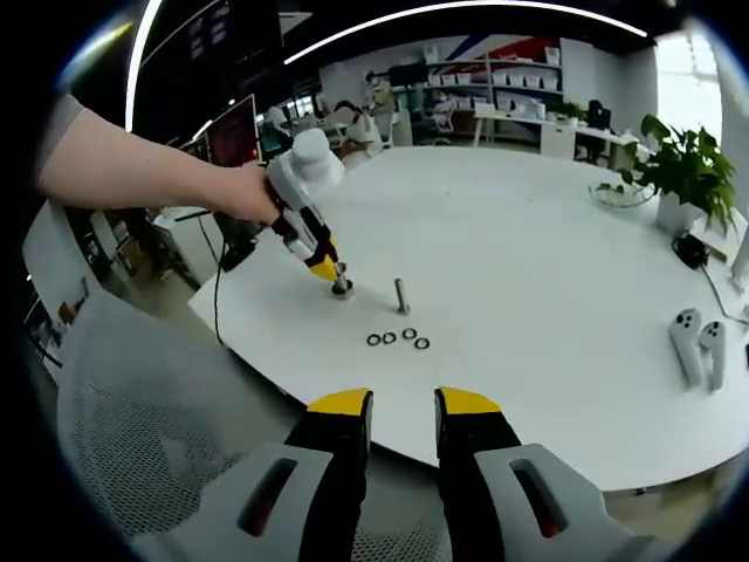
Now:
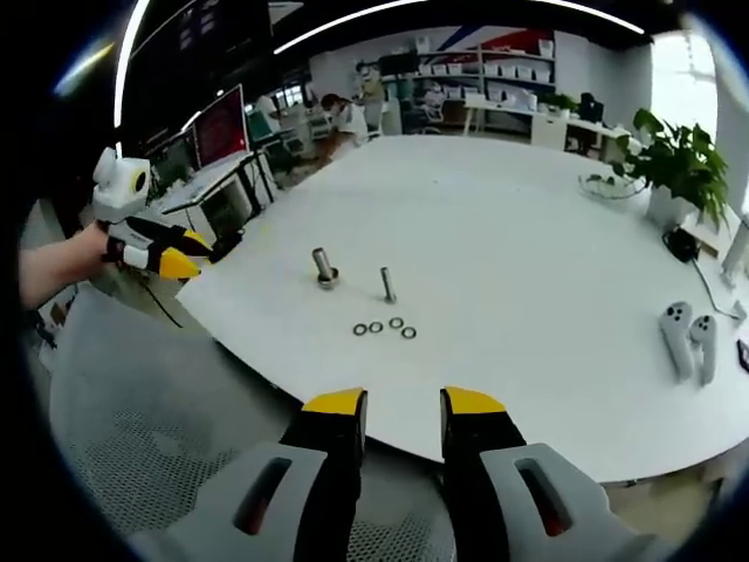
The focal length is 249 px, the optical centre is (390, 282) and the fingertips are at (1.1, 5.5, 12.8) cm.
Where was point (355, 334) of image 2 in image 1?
[368, 344]
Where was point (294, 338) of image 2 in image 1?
[307, 348]
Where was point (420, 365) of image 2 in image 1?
[433, 375]
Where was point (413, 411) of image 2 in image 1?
[419, 416]
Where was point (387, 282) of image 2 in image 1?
[401, 293]
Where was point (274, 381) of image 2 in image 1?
[283, 387]
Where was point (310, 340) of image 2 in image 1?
[323, 349]
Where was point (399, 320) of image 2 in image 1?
[412, 331]
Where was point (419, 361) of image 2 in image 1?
[432, 371]
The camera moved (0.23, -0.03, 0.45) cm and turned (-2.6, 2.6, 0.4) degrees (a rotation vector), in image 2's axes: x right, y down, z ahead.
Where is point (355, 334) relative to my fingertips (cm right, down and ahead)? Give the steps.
Same point in image 1: (368, 344)
Lens distortion: small
With the camera's turn undone = (368, 344) rotated by (2.6, -2.6, -0.4) degrees = (357, 333)
Disparity in x = 357 - 355 = 2 px, too small to triangulate
Estimated depth ~ 32.0 cm
Right of the camera ~ -4.7 cm
Down from the camera ~ 6.8 cm
Offset = (right, down, depth) - fingertips = (-4.7, 6.8, 32.0) - (1.1, 5.5, 12.8) = (-5.8, 1.3, 19.2) cm
Between the fingers? no
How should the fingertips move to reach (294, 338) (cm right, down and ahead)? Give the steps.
Same point in image 1: (307, 348)
Lens distortion: small
With the camera's turn undone = (307, 348) rotated by (2.6, -2.6, -0.4) degrees = (296, 338)
Disparity in x = 296 - 294 = 2 px, too small to triangulate
Estimated depth ~ 32.6 cm
Right of the camera ~ -13.6 cm
Down from the camera ~ 7.9 cm
Offset = (right, down, depth) - fingertips = (-13.6, 7.9, 32.6) - (1.1, 5.5, 12.8) = (-14.7, 2.4, 19.8) cm
Between the fingers? no
